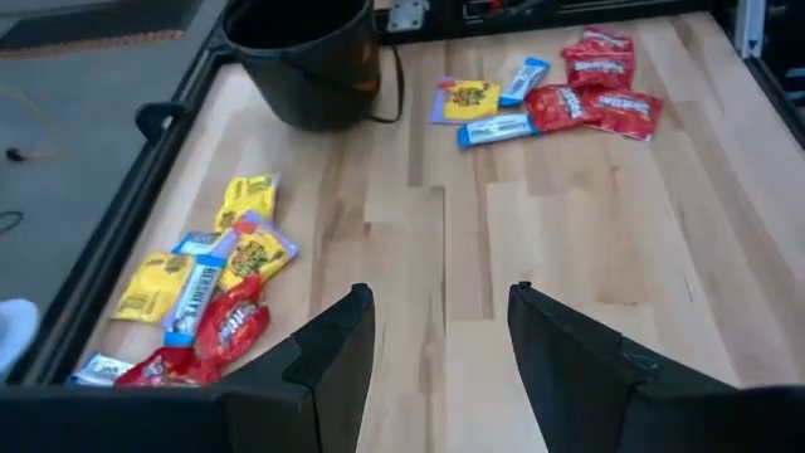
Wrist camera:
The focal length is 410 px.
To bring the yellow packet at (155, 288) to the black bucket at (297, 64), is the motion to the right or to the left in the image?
right

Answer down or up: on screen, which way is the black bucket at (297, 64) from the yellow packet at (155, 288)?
up

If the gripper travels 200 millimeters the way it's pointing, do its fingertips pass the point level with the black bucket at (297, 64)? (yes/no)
no

